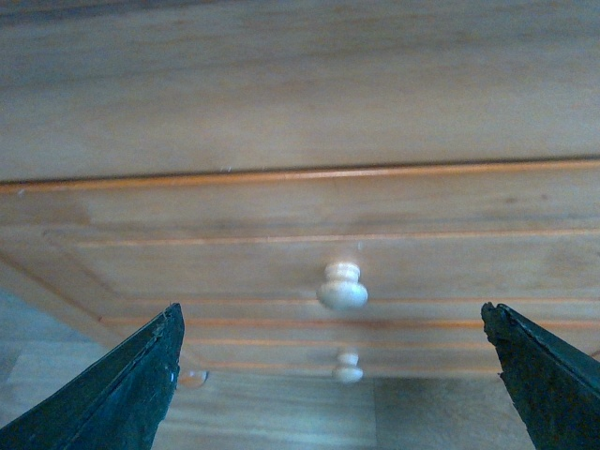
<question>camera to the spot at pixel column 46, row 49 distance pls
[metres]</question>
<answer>Close to 0.100 m.</answer>
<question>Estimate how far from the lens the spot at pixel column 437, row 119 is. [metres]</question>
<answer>It's about 0.114 m away.</answer>
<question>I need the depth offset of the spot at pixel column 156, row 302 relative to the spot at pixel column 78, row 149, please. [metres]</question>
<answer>Looks like 0.113 m.</answer>
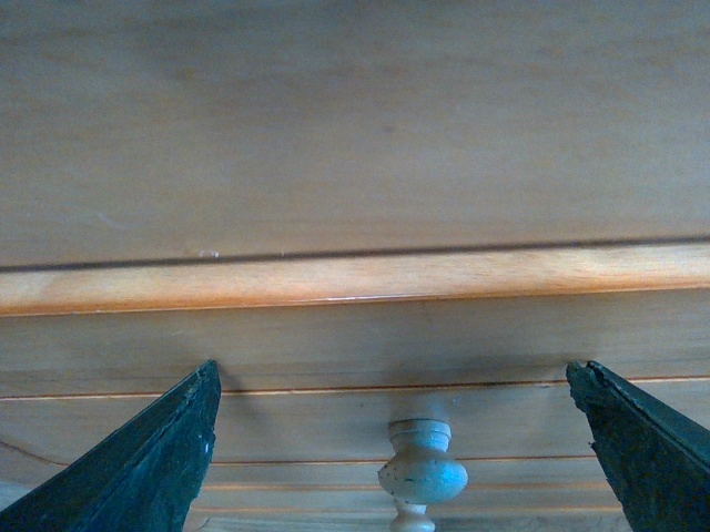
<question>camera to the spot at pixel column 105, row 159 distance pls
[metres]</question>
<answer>Close to 0.065 m.</answer>
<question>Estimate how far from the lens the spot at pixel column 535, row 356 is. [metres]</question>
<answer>It's about 0.093 m away.</answer>
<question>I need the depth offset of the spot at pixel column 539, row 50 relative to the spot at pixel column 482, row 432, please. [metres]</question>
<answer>Looks like -0.075 m.</answer>
